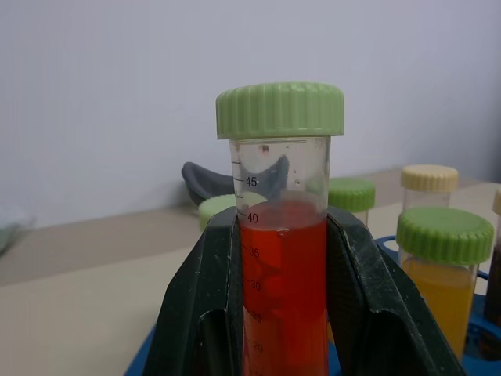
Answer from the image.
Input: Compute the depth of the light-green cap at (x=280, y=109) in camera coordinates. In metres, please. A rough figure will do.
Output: Maybe 0.07 metres.
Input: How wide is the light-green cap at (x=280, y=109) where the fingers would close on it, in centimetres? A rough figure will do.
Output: I'd say 1 centimetre.
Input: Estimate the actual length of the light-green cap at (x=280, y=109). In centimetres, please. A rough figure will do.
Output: I'd say 3 centimetres.
